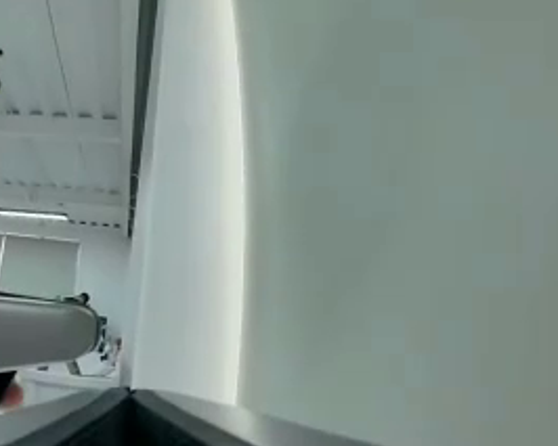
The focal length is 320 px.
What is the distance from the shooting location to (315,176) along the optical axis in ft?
1.326

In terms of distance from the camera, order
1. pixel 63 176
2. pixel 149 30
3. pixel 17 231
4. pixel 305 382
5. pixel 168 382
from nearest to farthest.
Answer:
pixel 305 382 < pixel 168 382 < pixel 149 30 < pixel 63 176 < pixel 17 231

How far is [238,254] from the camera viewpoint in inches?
23.60

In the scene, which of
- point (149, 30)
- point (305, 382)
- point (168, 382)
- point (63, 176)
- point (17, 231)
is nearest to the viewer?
point (305, 382)

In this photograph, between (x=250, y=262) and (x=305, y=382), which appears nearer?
(x=305, y=382)

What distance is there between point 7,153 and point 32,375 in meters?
2.757

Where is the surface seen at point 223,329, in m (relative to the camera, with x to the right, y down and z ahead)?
(-0.090, 0.190, 0.549)

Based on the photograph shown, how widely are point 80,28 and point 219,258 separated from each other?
1.819 m

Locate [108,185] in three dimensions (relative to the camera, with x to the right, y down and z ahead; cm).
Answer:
(-205.6, -48.9, 349.3)

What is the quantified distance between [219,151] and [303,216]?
0.300 metres

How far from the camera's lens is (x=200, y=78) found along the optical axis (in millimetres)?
686

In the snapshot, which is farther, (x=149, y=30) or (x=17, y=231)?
(x=17, y=231)

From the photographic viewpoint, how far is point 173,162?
0.607 meters

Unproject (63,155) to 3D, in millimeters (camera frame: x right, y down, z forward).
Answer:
(-2158, -739, 2711)

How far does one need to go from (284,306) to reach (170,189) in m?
0.313

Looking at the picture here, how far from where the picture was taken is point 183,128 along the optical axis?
2.088 feet

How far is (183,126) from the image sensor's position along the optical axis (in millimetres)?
637

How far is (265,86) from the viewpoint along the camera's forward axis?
1.839 feet

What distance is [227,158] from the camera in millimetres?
647

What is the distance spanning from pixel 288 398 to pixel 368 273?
0.208 m

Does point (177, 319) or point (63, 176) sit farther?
point (63, 176)

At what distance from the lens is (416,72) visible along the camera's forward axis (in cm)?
25.5

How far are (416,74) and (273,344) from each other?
1.203 feet
